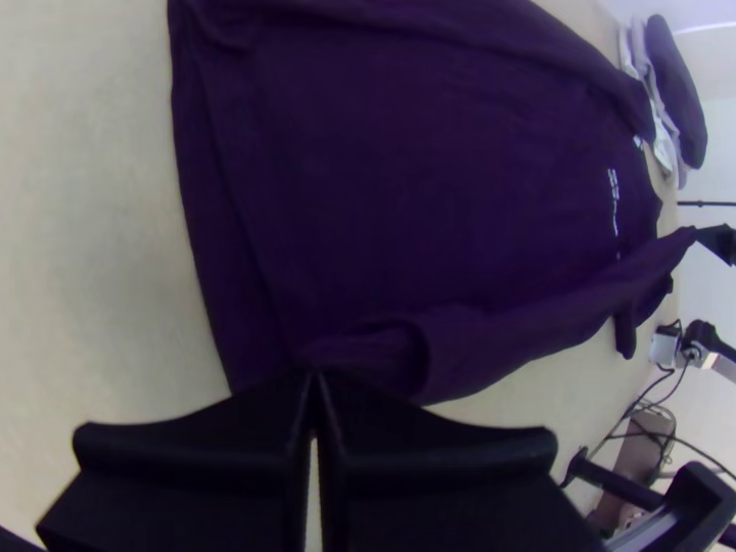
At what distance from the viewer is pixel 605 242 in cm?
32.8

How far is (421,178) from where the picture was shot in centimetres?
20.3

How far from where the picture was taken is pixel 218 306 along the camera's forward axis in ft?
0.513

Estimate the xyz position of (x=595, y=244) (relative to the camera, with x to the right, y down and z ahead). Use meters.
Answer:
(0.241, -0.033, 0.314)

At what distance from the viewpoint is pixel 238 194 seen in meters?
0.157

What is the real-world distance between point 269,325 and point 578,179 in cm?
30.7

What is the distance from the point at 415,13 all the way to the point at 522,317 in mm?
223

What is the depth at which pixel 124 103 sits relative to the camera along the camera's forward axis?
127 mm

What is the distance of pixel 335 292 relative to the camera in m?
0.181

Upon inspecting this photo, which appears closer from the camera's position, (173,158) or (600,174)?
(173,158)

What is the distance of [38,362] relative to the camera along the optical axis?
0.368 feet

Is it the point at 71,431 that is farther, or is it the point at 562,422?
the point at 562,422

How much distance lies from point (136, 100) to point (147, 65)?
0.021 m

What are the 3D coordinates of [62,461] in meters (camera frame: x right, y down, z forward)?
(-0.160, 0.103, 0.116)

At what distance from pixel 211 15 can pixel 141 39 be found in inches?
1.55

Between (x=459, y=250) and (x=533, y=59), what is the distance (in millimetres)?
207

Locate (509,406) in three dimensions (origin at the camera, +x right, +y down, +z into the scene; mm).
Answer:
(125, 109, 271)

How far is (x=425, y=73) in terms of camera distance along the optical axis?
20.1cm

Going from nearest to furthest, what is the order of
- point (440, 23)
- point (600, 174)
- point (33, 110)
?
point (33, 110)
point (440, 23)
point (600, 174)

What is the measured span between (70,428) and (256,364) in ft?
0.365

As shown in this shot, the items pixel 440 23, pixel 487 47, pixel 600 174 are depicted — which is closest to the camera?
pixel 440 23

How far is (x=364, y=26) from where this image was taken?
176 mm

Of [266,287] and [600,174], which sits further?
[600,174]
